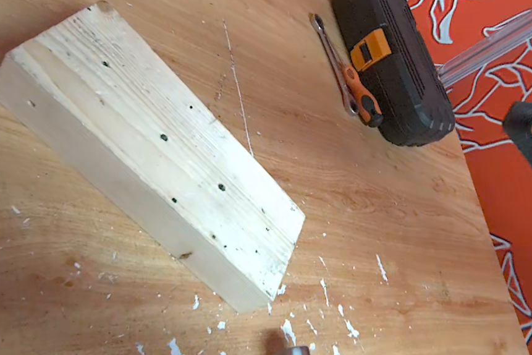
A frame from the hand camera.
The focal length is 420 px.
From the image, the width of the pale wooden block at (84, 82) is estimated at 0.084 meters.
